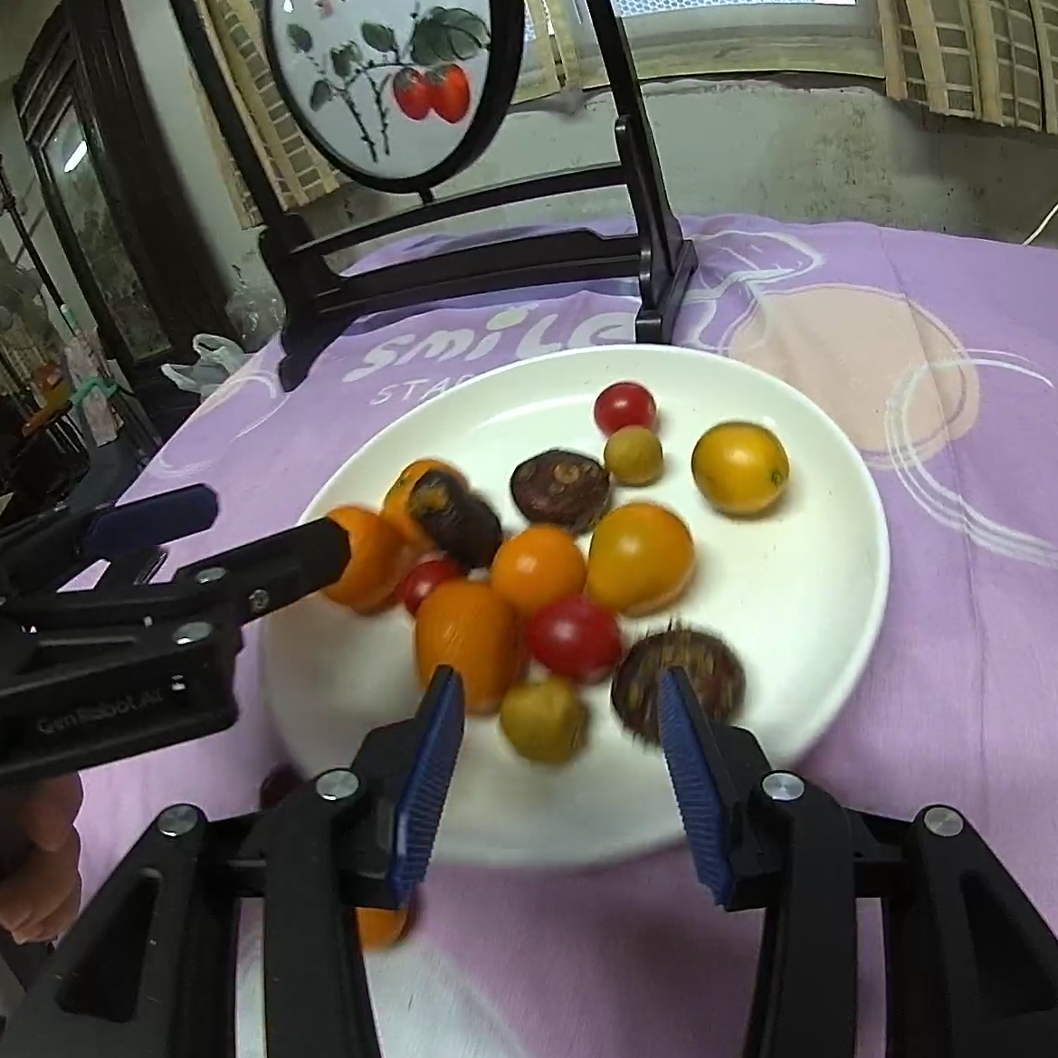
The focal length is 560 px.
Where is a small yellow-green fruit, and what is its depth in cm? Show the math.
Position in the image: (544, 719)
Edges: (499, 720), (588, 720)
Size in the image = 588 − 499 = 89 px
Physical size ≈ 2.8 cm
Distance from the camera = focal length × physical size ÷ size in the image = 560 × 2.8 ÷ 89 = 17.6 cm
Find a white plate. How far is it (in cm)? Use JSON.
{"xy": [832, 575], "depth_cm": 18.2}
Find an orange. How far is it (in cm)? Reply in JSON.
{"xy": [370, 570], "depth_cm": 22.1}
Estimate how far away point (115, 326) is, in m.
1.274
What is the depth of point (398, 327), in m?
0.464
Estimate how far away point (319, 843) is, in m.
0.062
